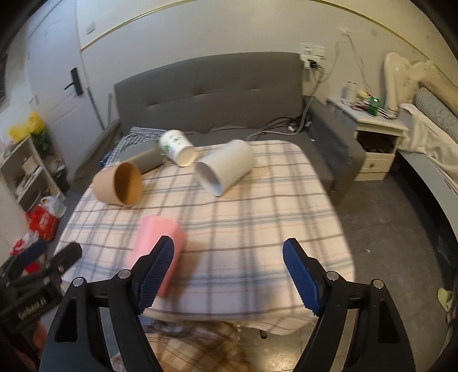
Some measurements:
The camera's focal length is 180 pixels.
Towing the plain white cup located at [226, 164] and the nightstand located at [368, 132] away from the lens together, is the plain white cup located at [226, 164] the trailing one? Yes.
To shift the view from the brown cup located at [118, 184] toward the nightstand located at [368, 132], should the camera pan right or left? Right.
If the plain white cup located at [226, 164] got shoved toward the pink cup located at [153, 226], would it move to the right from the camera's view? No.
Splitting the photo down the middle, which half would be safe to throw away if the nightstand located at [368, 132] is needed, right or left? Left.
For the plain white cup located at [226, 164] to have a smaller x coordinate than the brown cup located at [118, 184], which way must the x-axis increase across the image: left or right? Left.
If detections are sorted by top-left-origin y in ascending order, which comes first, the pink cup located at [153, 226] or the plain white cup located at [226, 164]? The plain white cup.
